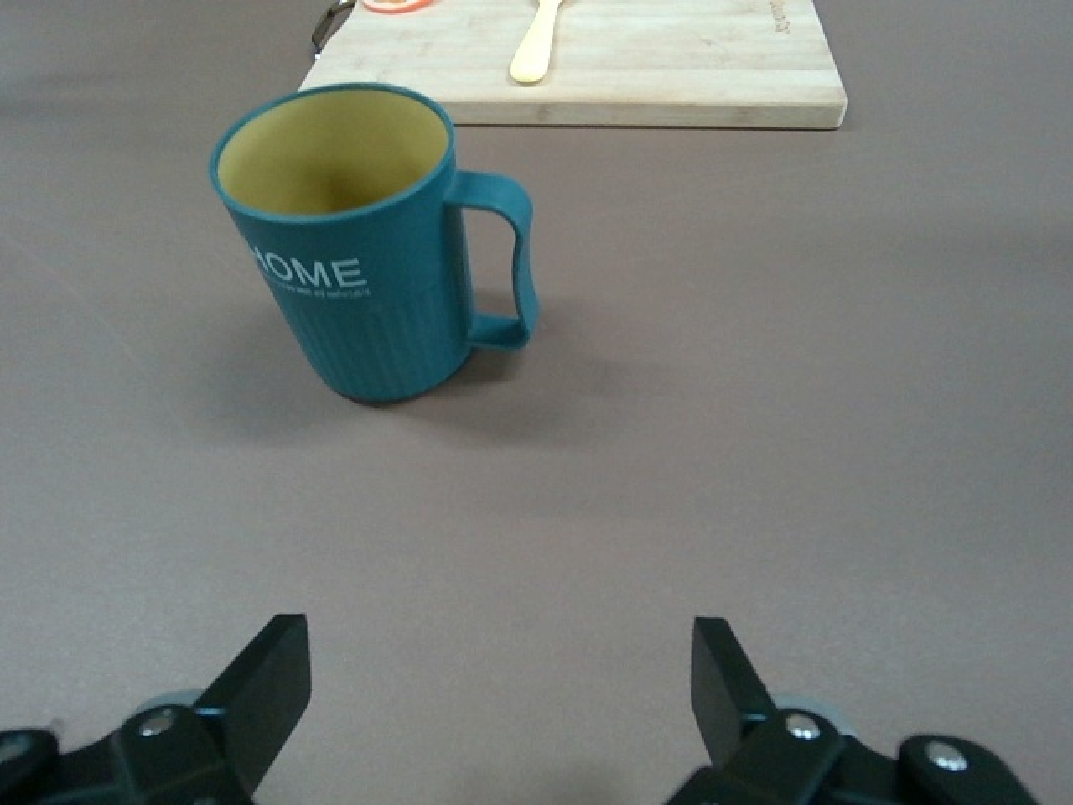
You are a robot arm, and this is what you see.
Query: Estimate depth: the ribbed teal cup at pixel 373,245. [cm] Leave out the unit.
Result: 21.0
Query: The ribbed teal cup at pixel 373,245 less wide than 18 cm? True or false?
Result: true
